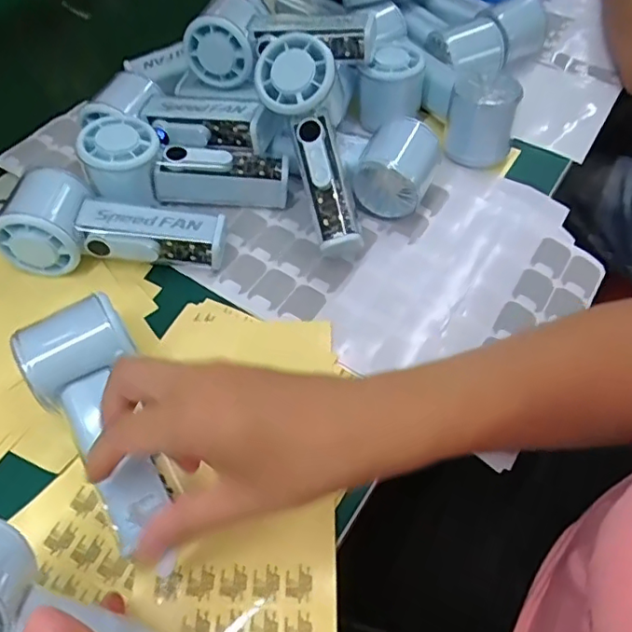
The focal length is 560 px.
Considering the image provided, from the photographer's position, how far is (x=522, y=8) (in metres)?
0.526

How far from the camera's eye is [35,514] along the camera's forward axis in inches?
12.34

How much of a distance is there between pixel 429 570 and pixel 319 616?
9.15 inches

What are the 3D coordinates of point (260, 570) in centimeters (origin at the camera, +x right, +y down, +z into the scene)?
(-2.9, 13.4, 29.5)

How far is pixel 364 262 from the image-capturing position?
419mm

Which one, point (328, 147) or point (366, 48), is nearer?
point (328, 147)

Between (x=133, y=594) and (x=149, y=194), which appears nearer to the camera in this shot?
(x=133, y=594)

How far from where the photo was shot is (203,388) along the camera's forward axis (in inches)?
8.96

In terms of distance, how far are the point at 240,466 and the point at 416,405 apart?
3.22 inches

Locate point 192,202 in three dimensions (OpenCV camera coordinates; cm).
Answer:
(-9.7, -8.9, 44.1)

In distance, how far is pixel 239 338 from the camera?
382 millimetres

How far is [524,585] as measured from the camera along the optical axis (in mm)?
462

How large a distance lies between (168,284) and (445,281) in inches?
7.94

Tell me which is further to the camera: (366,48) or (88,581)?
(366,48)

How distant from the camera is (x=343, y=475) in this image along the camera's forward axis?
0.234 meters

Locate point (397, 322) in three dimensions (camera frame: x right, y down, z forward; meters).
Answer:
(0.056, 0.004, 0.386)

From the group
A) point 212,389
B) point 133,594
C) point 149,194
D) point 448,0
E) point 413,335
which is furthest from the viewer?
point 448,0

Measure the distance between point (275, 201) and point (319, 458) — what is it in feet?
0.856

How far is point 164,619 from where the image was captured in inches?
11.05

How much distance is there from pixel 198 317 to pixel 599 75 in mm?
491

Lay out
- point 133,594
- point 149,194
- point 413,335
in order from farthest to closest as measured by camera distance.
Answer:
1. point 149,194
2. point 413,335
3. point 133,594

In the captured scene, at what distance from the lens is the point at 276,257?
16.65 inches

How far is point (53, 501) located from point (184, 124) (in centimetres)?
28.5
